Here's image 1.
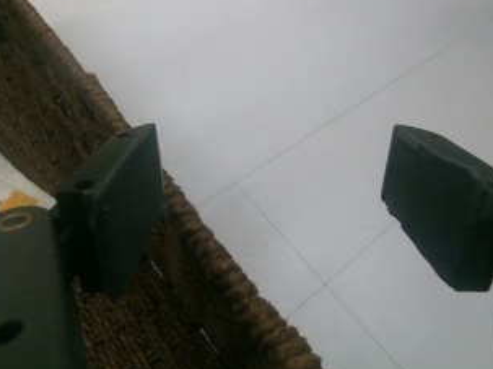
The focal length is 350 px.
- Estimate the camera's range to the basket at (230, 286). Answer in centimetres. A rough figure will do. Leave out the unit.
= 10
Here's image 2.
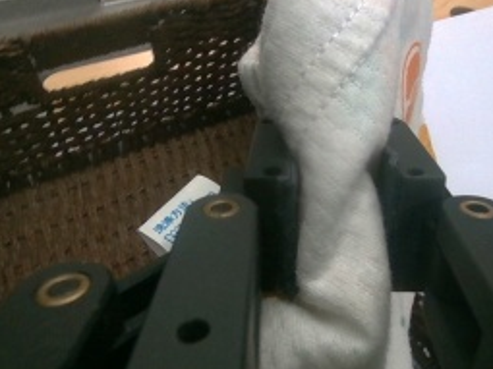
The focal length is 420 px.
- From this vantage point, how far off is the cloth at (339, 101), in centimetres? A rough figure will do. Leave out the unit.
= 9
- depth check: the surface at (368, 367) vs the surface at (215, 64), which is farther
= surface at (215, 64)
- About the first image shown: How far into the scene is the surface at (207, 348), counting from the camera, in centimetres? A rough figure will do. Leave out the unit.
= 19
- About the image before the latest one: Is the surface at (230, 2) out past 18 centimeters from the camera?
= Yes.
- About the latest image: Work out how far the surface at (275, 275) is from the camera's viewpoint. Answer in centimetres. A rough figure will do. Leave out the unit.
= 9
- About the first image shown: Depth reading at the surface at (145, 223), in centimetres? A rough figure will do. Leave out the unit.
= 10
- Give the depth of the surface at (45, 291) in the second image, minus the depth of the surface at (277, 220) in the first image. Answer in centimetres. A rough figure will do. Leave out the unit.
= -17
